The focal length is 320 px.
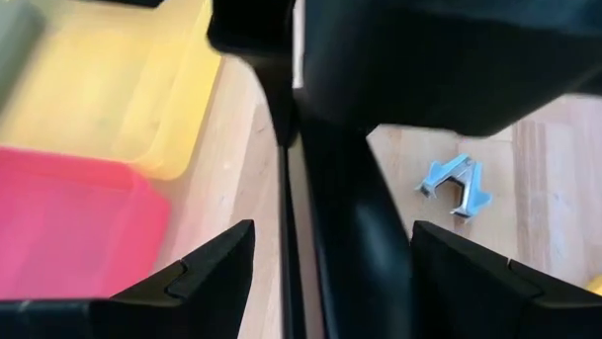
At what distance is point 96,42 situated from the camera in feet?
1.26

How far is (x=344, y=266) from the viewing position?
0.278 ft

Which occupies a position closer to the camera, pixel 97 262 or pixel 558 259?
pixel 558 259

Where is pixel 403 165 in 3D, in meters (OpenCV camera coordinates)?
(0.090, -0.003, 0.281)

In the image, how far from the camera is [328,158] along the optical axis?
4.79 inches

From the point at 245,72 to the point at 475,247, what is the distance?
11.95 inches

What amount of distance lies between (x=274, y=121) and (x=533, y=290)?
118 millimetres

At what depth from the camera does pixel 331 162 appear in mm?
121

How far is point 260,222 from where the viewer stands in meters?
0.28

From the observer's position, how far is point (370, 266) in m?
0.09

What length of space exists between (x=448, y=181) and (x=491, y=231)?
0.05 metres

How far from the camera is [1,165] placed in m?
0.32

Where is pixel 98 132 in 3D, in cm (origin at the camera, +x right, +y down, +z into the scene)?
(-21.5, -3.9, 33.8)

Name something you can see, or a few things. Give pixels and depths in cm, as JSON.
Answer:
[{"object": "stapler", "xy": [353, 240], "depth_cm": 9.0}]

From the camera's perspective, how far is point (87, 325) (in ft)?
0.12

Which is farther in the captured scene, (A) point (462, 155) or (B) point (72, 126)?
(B) point (72, 126)

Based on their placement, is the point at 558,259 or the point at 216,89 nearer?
the point at 558,259

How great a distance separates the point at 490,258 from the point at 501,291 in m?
0.01
